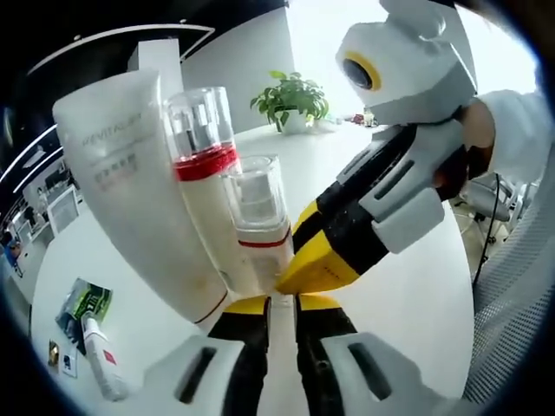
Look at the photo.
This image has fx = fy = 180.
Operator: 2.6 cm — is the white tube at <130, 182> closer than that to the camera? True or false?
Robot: false
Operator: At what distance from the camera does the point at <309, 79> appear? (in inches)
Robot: That's 33.4 in.
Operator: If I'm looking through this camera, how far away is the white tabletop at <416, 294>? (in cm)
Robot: It's roughly 12.0 cm from the lens.
